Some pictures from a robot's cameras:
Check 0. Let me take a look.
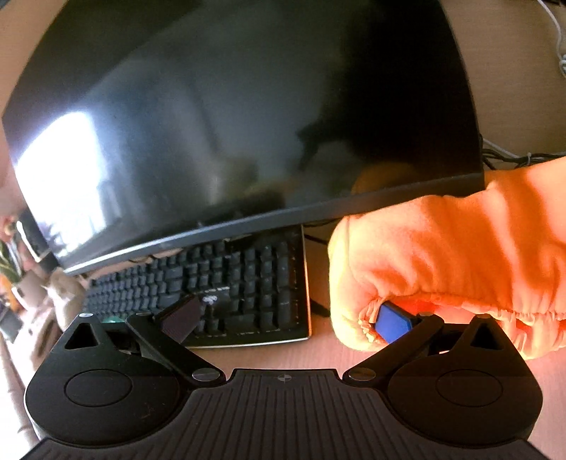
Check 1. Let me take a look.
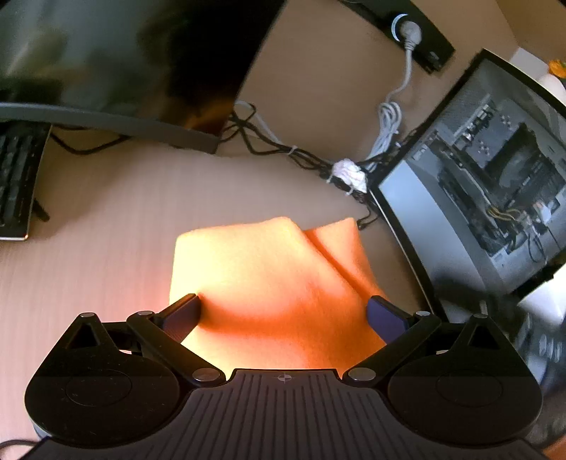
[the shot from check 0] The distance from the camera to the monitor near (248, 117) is 189 millimeters.
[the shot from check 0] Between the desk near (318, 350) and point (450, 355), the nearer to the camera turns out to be point (450, 355).
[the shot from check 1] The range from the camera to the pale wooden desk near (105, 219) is 225 millimeters.
